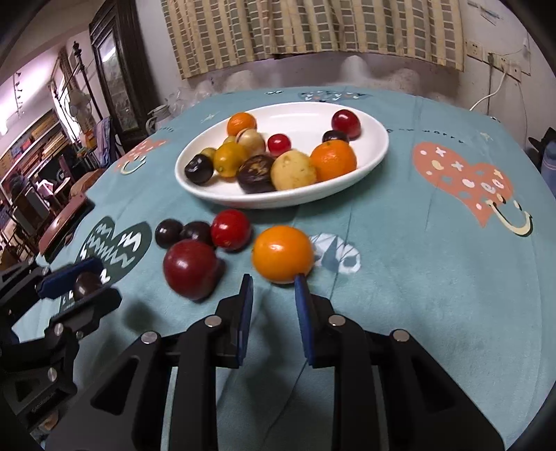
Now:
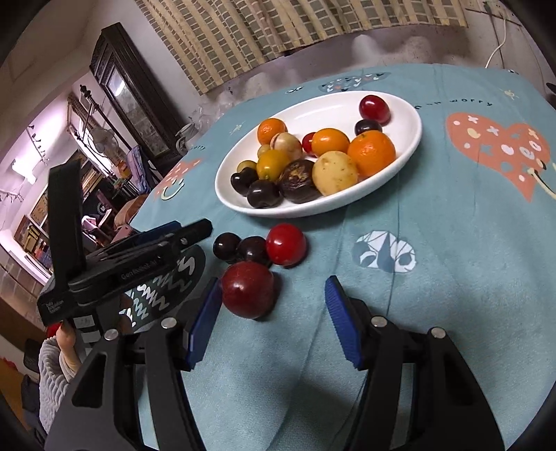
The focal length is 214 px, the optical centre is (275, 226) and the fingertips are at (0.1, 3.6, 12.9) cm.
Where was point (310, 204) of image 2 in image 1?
[263, 196]
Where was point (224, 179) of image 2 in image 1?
[185, 162]
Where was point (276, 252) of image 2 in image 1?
[220, 235]
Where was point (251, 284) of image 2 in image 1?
[194, 264]
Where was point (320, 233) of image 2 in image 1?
[268, 227]
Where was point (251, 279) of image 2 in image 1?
[195, 259]
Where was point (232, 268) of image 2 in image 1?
[178, 246]
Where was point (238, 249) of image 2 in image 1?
[184, 233]
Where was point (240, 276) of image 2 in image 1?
[184, 255]
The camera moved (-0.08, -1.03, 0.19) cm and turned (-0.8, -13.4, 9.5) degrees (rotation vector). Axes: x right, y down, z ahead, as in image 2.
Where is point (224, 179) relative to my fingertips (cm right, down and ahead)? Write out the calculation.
Match in image 1: (185, 162)
Lens distortion: small
With the camera's turn undone = (185, 162) rotated by (0.8, 13.4, -9.5) degrees = (230, 174)
Shift in x = 230 − 224 = 6 px, too small to triangulate
Estimated depth ≈ 26.4 cm
Right of the camera ≈ -6.5 cm
Down from the camera ≈ -6.1 cm
From the fingertips = (right, down, depth) − fingertips = (-6.5, -6.1, 26.4) − (0.1, 3.6, 12.9) = (-6.6, -9.7, 13.5) cm
Is that point where the fingertips would close? no
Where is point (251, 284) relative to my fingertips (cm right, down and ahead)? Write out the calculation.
Match in image 1: (194, 264)
Lens distortion: too large to triangulate
Estimated depth ≈ 13.4 cm
Right of the camera = (x − centre x) × depth ÷ focal length = (251 − 275) × 13.4 ÷ 214 = -1.5 cm
Down from the camera = (y − centre y) × depth ÷ focal length = (284 − 226) × 13.4 ÷ 214 = 3.6 cm
From the fingertips = (right, down, depth) − fingertips = (-1.5, 3.6, 13.4) − (0.1, 3.6, 12.9) = (-1.6, 0.0, 0.5) cm
Is that point where the fingertips would close? yes
